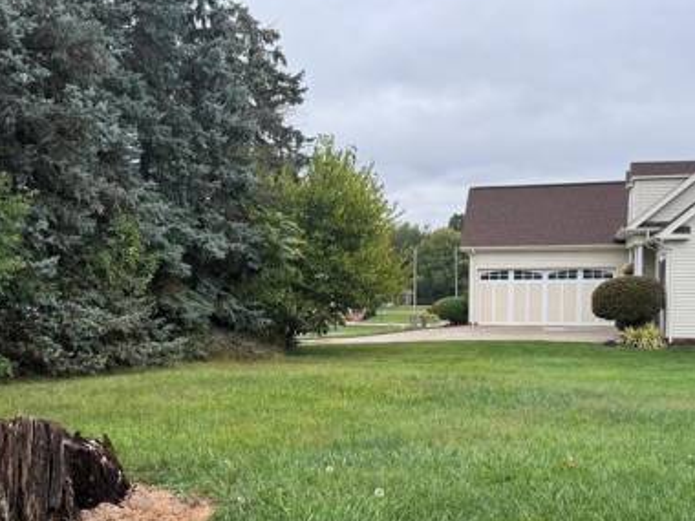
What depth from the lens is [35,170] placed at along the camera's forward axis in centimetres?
1122

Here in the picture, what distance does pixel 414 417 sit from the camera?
6.72m

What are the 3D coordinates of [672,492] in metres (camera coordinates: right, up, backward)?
(1.86, -1.35, -4.17)

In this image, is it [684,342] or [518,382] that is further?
[684,342]

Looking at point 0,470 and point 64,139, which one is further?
point 64,139

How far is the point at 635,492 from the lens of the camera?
416cm

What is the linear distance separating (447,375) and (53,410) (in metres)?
5.78

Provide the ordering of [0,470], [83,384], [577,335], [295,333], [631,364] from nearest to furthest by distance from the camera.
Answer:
[0,470] → [83,384] → [631,364] → [295,333] → [577,335]

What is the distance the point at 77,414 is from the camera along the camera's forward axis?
6.83 m

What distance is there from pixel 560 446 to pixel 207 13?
13.7 metres

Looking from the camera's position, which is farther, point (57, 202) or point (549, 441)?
point (57, 202)

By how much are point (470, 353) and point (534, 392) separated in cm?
724

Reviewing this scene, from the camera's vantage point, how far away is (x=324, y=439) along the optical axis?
5572 mm

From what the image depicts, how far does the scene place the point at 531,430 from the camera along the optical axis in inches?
241

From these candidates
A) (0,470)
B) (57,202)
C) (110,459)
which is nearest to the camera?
(0,470)

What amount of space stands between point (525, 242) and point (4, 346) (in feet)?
71.2

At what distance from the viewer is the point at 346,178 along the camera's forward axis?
1659cm

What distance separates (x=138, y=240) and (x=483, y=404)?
24.1 feet

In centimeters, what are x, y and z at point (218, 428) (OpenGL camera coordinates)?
(-111, -145, -595)

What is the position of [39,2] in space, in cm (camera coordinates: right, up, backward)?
(-447, 369, -1044)

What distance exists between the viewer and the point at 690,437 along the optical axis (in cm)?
591

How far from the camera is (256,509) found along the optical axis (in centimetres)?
368

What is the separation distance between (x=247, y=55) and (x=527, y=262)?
47.9 ft
